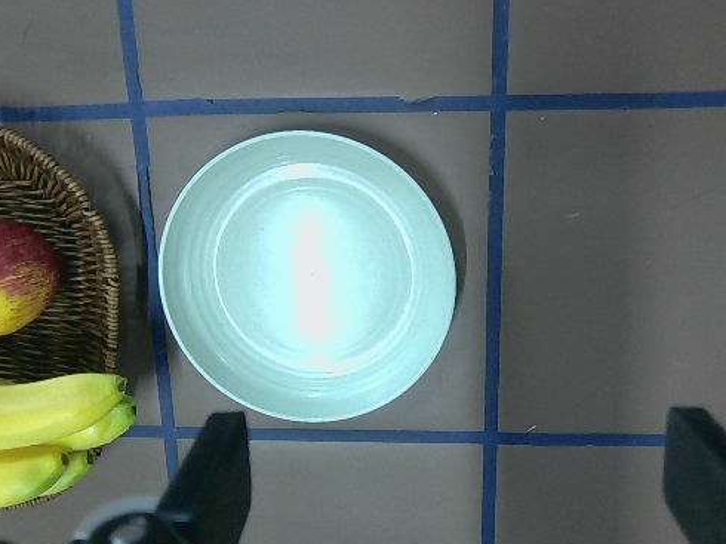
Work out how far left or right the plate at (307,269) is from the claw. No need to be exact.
Left by 0.09 metres.

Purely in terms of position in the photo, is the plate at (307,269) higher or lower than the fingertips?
Higher.

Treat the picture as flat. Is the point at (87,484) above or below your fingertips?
Below.

